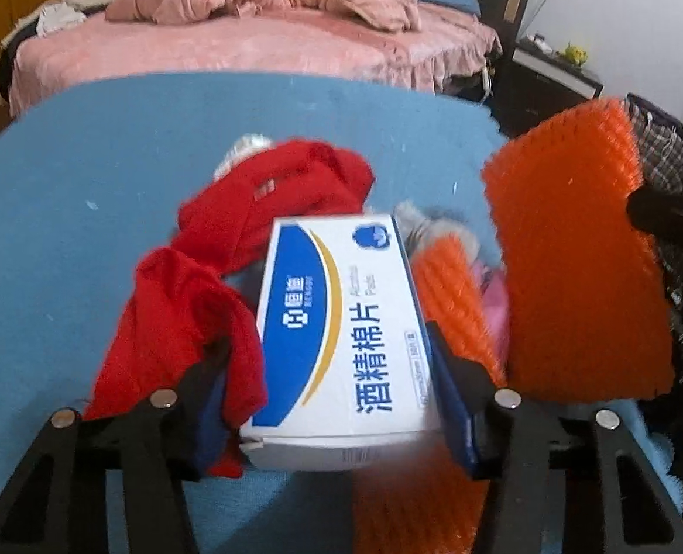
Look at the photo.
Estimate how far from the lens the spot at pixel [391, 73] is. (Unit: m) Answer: About 0.809 m
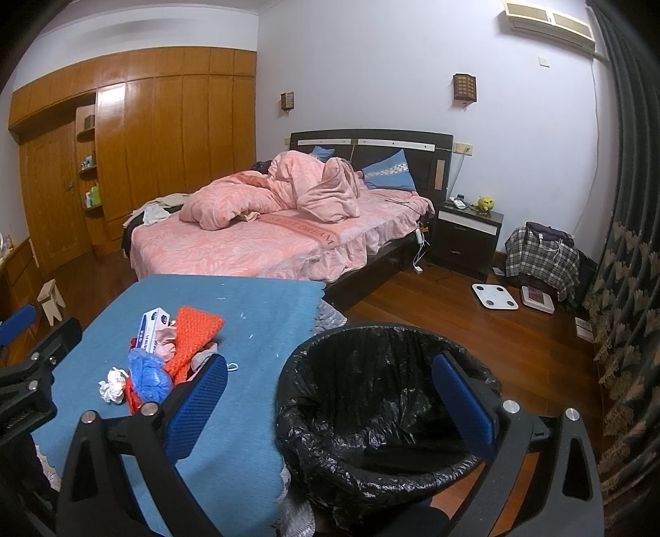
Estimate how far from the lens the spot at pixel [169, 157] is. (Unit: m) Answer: About 2.451 m
